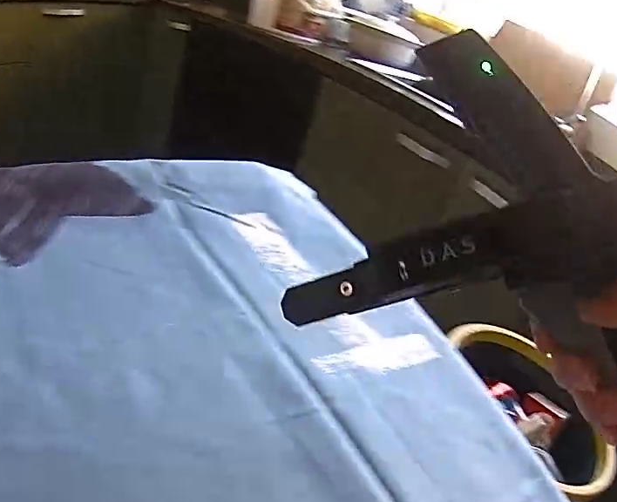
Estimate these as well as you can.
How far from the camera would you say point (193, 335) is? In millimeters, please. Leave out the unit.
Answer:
339
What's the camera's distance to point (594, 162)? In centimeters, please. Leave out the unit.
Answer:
122.6
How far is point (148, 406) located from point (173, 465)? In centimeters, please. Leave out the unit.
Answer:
4.1
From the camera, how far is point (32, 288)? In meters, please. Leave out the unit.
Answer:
0.327
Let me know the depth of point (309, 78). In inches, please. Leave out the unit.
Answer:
47.5
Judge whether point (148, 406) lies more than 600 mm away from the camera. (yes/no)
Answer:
no
